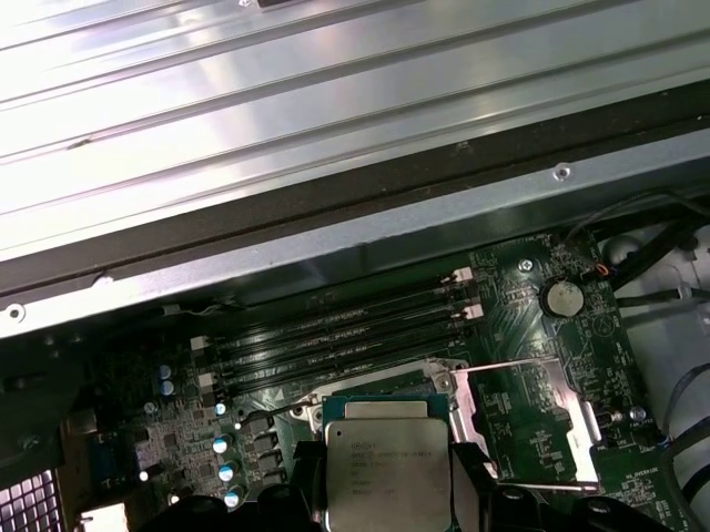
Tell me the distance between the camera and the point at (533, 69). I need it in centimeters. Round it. 29
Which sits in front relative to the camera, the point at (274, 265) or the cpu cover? point at (274, 265)
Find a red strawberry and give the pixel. Red strawberry not visible.
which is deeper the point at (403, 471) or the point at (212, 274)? point at (403, 471)
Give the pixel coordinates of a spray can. No spray can in view.
